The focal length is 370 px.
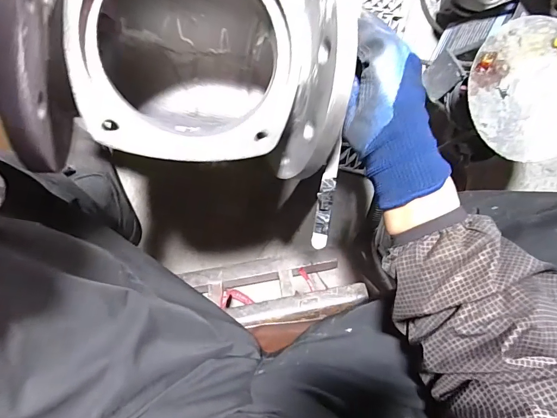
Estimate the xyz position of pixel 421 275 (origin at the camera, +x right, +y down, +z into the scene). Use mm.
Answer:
(104, 48, 259)

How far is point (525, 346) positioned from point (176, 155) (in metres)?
0.281

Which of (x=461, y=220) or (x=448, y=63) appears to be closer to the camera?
(x=461, y=220)

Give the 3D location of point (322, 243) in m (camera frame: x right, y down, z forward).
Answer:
(0.041, 0.032, 0.332)

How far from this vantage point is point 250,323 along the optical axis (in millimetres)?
454

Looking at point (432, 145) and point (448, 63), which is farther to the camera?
point (448, 63)

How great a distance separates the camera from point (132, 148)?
0.277 metres

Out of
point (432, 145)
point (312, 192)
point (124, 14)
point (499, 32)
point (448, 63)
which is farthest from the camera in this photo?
point (312, 192)

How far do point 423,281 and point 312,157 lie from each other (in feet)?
0.429

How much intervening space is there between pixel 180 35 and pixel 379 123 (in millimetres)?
208

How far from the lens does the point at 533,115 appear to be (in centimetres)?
42.3

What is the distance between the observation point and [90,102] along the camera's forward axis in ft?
0.832

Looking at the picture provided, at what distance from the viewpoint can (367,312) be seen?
1.227ft

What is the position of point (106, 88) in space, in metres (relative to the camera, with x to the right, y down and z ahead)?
(-0.117, -0.082, 0.257)

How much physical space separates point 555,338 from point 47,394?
343 mm

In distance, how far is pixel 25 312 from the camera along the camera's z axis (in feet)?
0.866

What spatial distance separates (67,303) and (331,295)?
289 mm

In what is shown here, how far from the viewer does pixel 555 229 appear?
0.989ft

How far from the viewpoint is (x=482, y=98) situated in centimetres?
41.9

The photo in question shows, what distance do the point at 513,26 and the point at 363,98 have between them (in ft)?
0.906

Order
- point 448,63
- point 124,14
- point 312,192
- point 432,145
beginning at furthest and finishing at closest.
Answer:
point 312,192
point 448,63
point 124,14
point 432,145

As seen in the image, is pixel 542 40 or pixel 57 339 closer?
pixel 57 339

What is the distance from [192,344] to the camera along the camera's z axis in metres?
0.362
